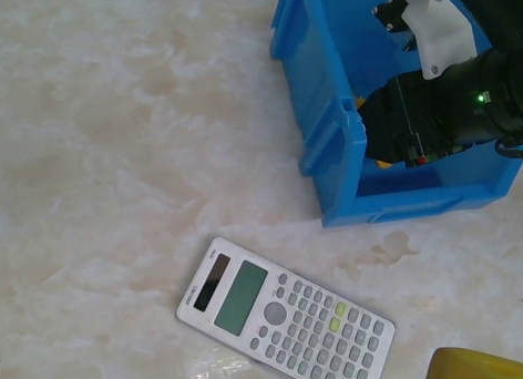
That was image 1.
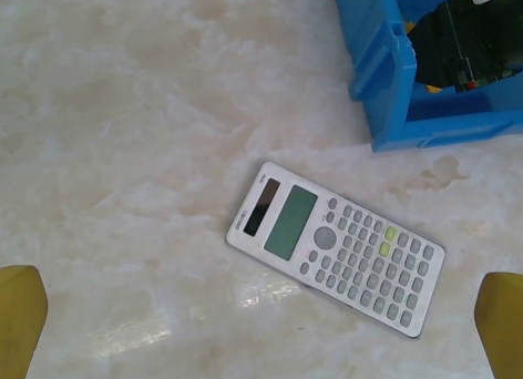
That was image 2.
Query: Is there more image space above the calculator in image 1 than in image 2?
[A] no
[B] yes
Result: [B]
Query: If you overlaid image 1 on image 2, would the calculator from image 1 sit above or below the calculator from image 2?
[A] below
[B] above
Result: [A]
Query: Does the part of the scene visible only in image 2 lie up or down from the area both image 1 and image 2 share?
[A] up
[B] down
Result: [B]
